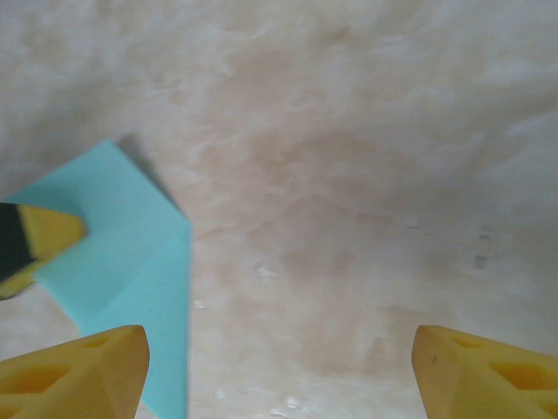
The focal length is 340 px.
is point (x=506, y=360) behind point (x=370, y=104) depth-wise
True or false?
false
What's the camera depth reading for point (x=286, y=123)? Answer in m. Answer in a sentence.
Point (x=286, y=123) lies at roughly 0.218 m from the camera.
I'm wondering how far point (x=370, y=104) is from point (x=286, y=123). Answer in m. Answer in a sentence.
Point (x=286, y=123) and point (x=370, y=104) sit about 0.053 m from each other.
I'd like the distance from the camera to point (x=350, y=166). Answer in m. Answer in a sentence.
From the lens, point (x=350, y=166) is about 0.194 m away.
